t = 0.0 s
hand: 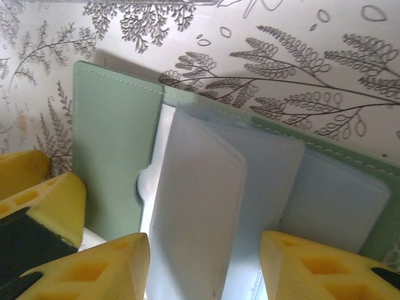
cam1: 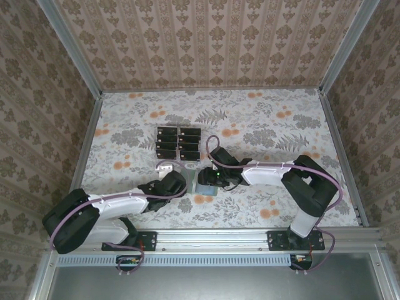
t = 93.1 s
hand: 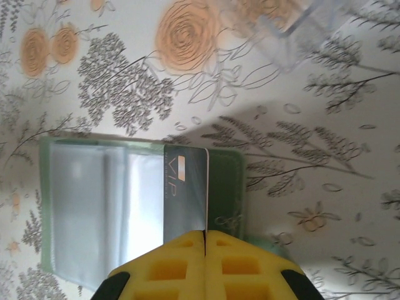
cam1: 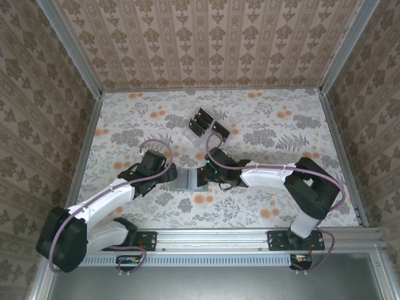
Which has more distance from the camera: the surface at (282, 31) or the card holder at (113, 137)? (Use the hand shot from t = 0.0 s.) The card holder at (113, 137) is further away.
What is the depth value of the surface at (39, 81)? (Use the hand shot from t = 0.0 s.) 17.9 cm from the camera.
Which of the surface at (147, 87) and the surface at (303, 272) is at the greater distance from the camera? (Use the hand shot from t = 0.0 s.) The surface at (147, 87) is the farther one.
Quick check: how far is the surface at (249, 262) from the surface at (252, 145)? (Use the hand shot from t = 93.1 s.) Around 5.7 cm.
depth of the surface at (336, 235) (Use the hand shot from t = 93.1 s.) Approximately 9.9 cm.
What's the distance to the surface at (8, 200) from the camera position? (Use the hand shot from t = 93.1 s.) That's 22.4 cm.
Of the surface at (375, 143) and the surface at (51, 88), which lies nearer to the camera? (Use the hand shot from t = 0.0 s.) The surface at (375, 143) is closer.
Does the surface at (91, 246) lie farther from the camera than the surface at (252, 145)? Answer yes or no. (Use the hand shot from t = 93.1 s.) Yes.
